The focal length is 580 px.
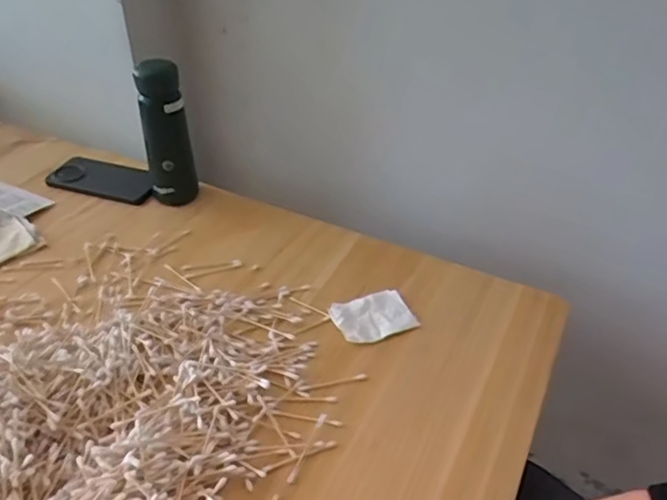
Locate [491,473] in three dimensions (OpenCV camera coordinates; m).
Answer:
(0.140, 0.198, 0.512)

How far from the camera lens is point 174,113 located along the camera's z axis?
71.0 cm

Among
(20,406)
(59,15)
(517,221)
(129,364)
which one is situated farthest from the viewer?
(59,15)

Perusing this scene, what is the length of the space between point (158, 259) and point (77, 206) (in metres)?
0.171

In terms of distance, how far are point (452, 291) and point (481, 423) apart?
155mm

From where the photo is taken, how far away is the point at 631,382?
0.779 metres

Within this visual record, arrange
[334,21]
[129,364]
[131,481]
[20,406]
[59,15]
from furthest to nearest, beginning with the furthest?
[59,15]
[334,21]
[129,364]
[20,406]
[131,481]

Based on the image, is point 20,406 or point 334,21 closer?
point 20,406

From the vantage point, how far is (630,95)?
45.0 cm

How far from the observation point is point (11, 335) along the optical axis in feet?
2.006

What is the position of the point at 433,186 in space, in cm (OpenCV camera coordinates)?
(12.6, -7.9, 72.3)

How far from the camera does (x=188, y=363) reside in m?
0.567

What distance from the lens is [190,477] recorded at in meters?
0.476

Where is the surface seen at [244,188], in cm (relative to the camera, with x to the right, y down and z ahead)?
(-14.0, -9.6, 90.4)

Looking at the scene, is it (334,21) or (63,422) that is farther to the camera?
(334,21)

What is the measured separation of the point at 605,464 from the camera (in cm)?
89.1

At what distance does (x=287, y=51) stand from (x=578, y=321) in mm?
512

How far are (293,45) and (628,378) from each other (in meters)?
0.618

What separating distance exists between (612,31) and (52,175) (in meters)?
0.732

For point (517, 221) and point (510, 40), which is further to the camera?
point (517, 221)

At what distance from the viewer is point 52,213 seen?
0.786 meters

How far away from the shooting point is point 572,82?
0.467 meters

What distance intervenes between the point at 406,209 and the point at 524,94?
283 millimetres
